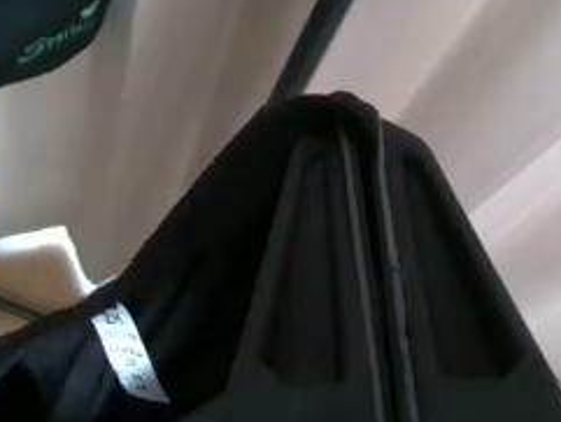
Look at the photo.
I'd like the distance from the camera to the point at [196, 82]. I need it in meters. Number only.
0.887

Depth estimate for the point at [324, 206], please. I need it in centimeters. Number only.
10.8

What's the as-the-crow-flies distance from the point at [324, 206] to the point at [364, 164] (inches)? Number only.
0.4

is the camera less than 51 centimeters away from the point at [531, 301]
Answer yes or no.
No.

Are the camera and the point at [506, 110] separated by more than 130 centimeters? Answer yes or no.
No.

